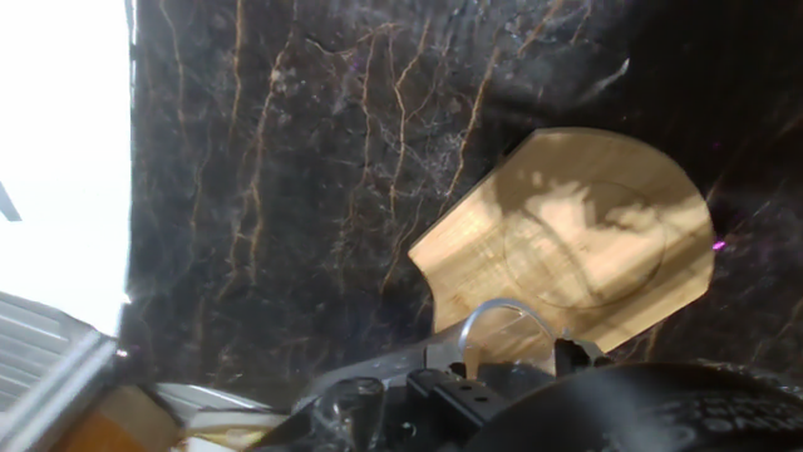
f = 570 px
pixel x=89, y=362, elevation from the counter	33 mm.
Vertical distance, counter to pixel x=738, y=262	0 mm.
